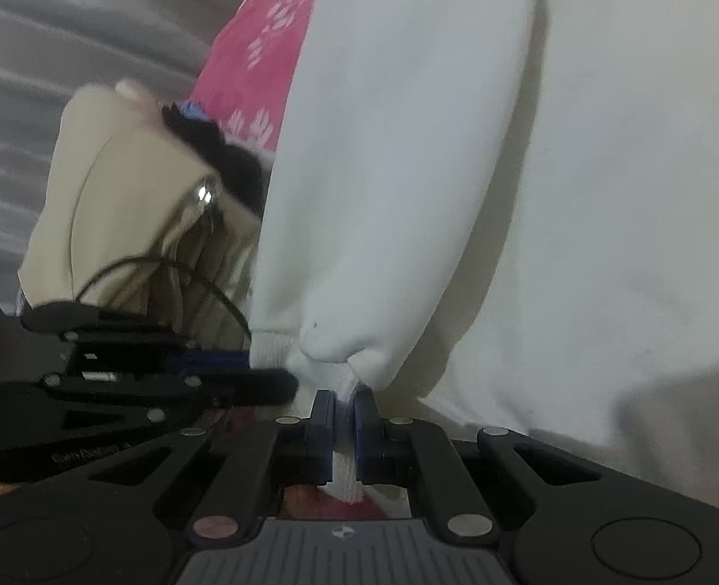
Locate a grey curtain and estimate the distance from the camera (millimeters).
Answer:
(27, 13), 736 millimeters

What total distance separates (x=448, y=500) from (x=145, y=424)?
0.393 feet

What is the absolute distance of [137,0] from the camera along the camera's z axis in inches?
35.61

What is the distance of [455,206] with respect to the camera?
0.167 m

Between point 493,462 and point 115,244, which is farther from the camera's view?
point 115,244

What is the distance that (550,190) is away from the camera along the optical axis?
165 millimetres

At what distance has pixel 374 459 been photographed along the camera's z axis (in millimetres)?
98

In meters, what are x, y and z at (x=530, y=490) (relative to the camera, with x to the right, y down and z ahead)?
(0.028, 0.032, 0.063)

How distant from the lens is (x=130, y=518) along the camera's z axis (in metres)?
0.052

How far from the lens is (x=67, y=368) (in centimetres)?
16.0

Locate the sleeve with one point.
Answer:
[388,177]

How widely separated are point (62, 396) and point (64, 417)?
14 mm

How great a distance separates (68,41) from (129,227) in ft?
3.677

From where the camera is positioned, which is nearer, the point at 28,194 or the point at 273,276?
the point at 273,276

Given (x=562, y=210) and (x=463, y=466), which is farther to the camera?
(x=562, y=210)

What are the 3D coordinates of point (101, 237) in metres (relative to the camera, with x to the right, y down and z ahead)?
(-0.158, -0.034, 0.236)

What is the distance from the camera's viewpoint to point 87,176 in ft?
0.827

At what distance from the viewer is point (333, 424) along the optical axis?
0.114m

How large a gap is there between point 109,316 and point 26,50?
1175 mm
